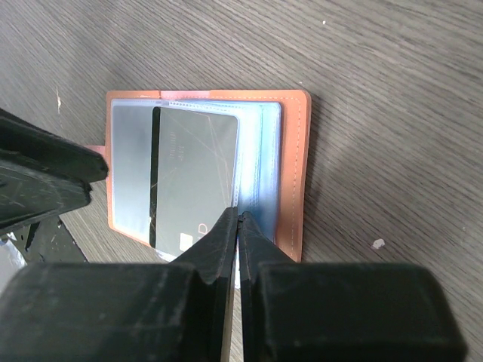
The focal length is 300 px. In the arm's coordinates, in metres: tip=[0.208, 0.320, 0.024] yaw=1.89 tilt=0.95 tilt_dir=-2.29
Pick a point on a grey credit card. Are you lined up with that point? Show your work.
Grey credit card: at (193, 151)
Going straight down, the gripper lands at: (247, 213)
Error right in the picture ≈ -0.026 m
Error up in the picture ≈ 0.033 m
Picture right, in the arm's axes = (cos(yaw), sin(yaw)) = (cos(1.89), sin(1.89)) = (-0.314, 0.949)
Picture up, in the arm's axes = (-sin(yaw), cos(yaw)) = (-0.949, -0.314)
Move = error right * picture right + error up * picture up = -0.026 * (-0.314, 0.949) + 0.033 * (-0.949, -0.314) = (-0.023, -0.035) m
Target = tip + move = (0.208, 0.320) + (-0.023, -0.035) = (0.185, 0.285) m
Length of the move = sqrt((-0.023)^2 + (-0.035)^2) = 0.042 m
Lined up (within 0.02 m)? 0.042 >= 0.02, so no
